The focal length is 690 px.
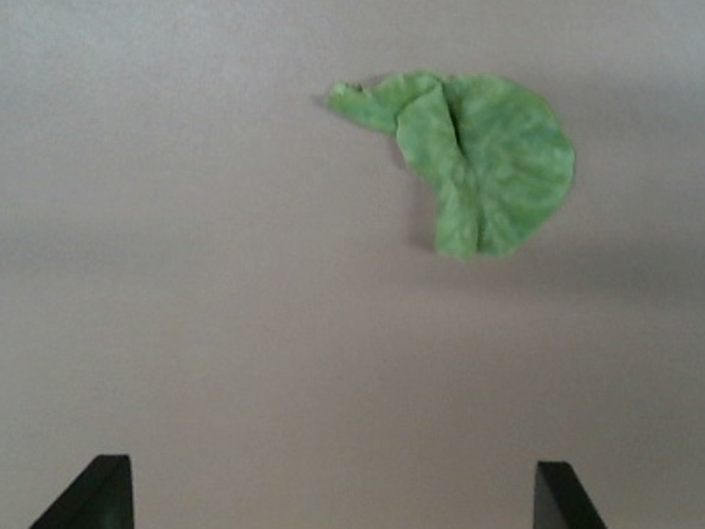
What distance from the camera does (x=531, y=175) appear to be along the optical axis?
0.401 metres

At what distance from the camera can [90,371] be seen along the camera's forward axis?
1.499ft

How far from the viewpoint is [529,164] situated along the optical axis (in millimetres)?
398

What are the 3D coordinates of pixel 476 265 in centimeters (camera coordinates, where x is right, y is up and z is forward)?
(7.7, 0.0, 42.1)

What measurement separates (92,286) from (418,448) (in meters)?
0.236

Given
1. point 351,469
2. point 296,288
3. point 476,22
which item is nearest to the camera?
point 476,22

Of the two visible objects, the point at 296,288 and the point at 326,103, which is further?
the point at 296,288

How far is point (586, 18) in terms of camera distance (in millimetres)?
377

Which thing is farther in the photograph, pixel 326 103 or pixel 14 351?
pixel 14 351

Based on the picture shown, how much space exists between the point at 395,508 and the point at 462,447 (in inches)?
2.57

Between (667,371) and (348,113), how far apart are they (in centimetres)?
26.0

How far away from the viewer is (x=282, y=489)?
0.473 metres

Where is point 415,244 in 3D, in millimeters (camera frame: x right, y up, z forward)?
(39, 13, 420)

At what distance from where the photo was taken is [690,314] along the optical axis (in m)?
0.421

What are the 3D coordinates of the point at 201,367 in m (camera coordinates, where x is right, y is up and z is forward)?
(-0.098, -0.067, 0.451)

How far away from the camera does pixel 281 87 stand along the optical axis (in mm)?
399

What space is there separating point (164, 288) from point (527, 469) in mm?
267

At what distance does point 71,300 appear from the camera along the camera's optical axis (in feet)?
1.456

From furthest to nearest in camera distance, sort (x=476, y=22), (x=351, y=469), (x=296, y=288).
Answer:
(x=351, y=469) > (x=296, y=288) > (x=476, y=22)

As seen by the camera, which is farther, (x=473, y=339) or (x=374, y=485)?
(x=374, y=485)

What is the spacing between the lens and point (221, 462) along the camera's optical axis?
0.470 meters

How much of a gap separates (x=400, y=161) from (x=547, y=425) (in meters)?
0.199

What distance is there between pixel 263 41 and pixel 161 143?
0.087 meters
